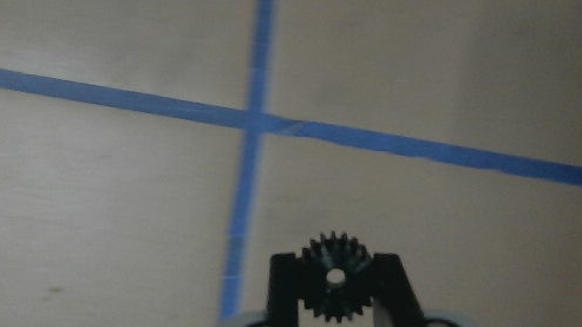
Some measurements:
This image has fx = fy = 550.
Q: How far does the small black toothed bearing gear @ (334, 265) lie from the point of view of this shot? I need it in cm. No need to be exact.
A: 15 centimeters or so.
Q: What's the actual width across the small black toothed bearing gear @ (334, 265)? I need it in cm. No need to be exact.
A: About 2 centimeters, judging by the image.
